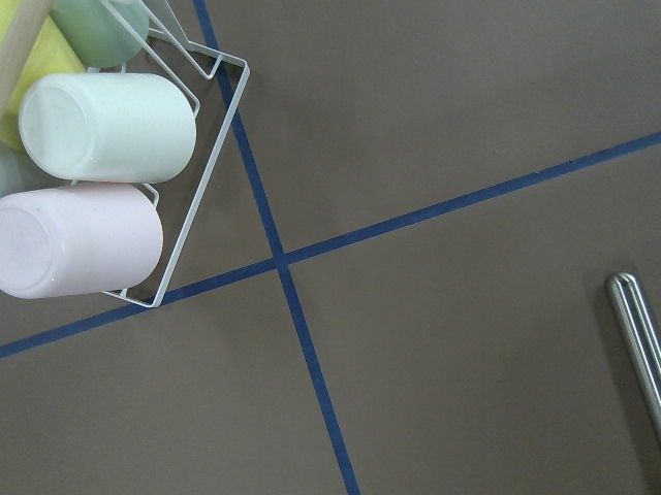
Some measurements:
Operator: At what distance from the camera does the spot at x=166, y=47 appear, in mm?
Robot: approx. 429 millimetres
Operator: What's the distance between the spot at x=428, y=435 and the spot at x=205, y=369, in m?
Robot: approx. 0.192 metres
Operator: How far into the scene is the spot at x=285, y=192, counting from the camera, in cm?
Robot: approx. 41.5 centimetres
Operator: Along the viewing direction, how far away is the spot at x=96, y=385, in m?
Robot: approx. 0.401 metres
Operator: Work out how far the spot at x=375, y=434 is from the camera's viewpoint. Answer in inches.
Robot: approx. 15.5 inches
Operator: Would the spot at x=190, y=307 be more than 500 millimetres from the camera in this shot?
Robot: nope
